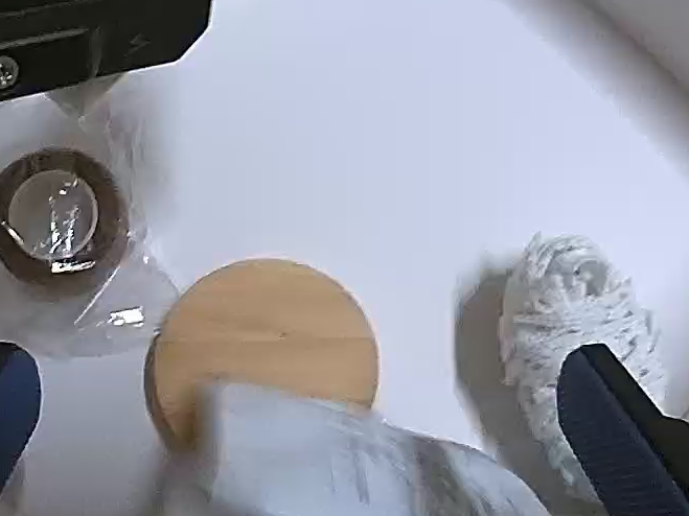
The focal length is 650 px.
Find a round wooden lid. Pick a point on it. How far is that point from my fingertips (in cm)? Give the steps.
Where the fingertips would meet: at (307, 346), depth ≈ 12.9 cm
Round wooden lid: at (266, 338), depth ≈ 18.6 cm
Forward = object depth - fingertip depth = 18.6 - 12.9 = 5.7 cm
Right of the fingertips ≈ -1.2 cm
Down from the fingertips ≈ 1.4 cm
Distance = √(forward² + right² + down²) = √(5.7² + (-1.2)² + 1.4²) = 6.0 cm
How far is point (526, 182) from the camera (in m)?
0.222
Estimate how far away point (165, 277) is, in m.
0.213
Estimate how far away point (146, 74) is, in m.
0.250
